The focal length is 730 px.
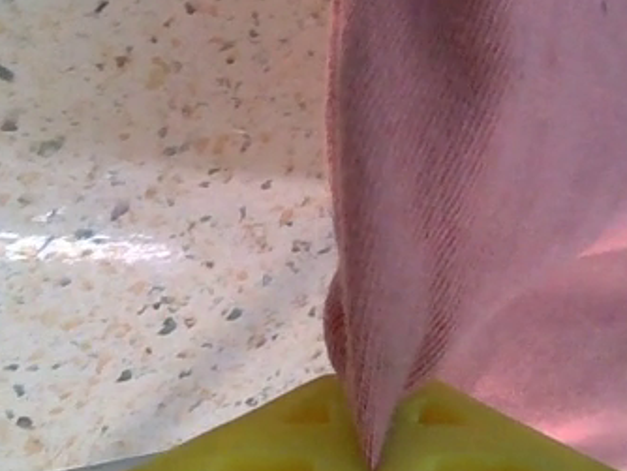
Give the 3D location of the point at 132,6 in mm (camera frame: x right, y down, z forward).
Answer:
(-31, -39, 123)

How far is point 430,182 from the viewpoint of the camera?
8.9cm

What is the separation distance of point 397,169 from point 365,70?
0.01 metres

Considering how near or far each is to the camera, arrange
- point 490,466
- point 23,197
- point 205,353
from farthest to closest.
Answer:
point 205,353, point 23,197, point 490,466

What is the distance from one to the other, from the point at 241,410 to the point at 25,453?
2.07 inches

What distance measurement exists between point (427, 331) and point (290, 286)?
0.09 metres

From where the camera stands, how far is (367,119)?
0.08 m

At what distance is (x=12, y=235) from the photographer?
12.8 centimetres

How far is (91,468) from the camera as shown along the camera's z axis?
6.45 inches

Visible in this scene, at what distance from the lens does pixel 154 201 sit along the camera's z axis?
0.470 feet

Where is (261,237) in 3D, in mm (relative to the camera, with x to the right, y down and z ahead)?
(-11, 0, 164)

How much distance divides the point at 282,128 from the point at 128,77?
0.123ft

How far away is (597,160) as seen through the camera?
0.14 metres

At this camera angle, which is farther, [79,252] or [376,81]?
[79,252]

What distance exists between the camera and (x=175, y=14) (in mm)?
128

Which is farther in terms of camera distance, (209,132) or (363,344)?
(209,132)

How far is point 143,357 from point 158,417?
0.02 metres

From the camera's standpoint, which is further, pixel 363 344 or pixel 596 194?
pixel 596 194

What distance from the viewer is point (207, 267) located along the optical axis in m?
0.16

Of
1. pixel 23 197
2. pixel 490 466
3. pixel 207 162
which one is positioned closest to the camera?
pixel 490 466

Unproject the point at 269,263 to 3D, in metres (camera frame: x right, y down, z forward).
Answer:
(-0.010, 0.006, 0.170)

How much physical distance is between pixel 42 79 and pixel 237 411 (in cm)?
9.8

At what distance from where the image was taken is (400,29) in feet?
0.29
